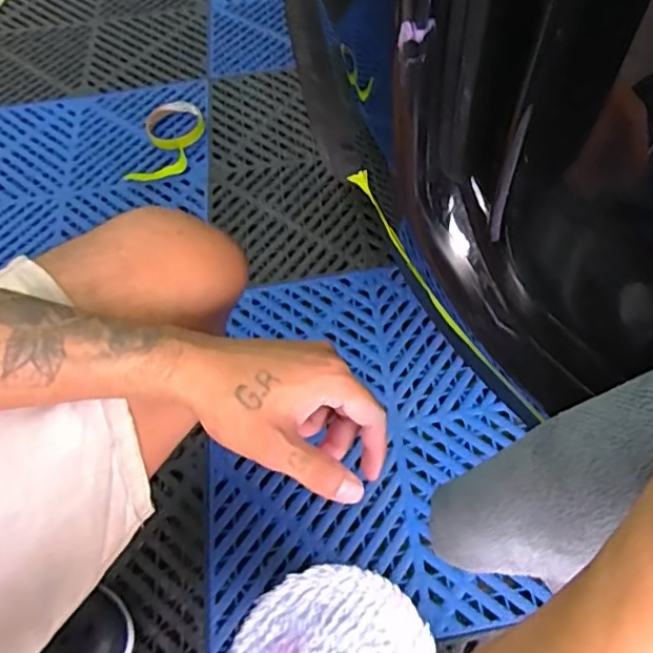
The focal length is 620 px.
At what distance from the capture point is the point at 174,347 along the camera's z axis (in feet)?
1.168

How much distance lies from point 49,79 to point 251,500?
788 mm

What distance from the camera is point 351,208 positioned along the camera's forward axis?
825mm

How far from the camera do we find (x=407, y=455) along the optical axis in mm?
660

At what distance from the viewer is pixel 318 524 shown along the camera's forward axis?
2.109 feet

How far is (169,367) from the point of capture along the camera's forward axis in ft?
1.155

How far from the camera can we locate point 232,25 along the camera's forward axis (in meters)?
1.047

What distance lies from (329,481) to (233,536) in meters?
0.336

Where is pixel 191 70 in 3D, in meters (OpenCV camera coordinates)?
(-0.219, -0.422, 1.003)

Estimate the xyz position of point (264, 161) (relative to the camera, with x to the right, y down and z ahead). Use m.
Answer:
(-0.087, -0.237, 0.873)

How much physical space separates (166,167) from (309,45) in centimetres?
50.1

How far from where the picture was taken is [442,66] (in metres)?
0.217

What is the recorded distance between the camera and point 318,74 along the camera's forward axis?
0.448m

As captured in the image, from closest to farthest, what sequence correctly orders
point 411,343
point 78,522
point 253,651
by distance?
1. point 78,522
2. point 253,651
3. point 411,343

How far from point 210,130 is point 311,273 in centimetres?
31.3

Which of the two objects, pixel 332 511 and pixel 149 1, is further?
pixel 149 1

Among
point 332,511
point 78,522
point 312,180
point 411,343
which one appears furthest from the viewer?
point 312,180

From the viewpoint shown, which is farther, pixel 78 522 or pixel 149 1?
pixel 149 1

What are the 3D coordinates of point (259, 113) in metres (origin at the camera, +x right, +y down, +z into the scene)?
(-0.101, -0.327, 0.927)

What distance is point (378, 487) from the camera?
0.653 metres

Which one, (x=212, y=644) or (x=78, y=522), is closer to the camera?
(x=78, y=522)

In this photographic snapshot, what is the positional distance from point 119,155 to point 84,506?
652 mm

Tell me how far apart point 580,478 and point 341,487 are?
0.148 meters
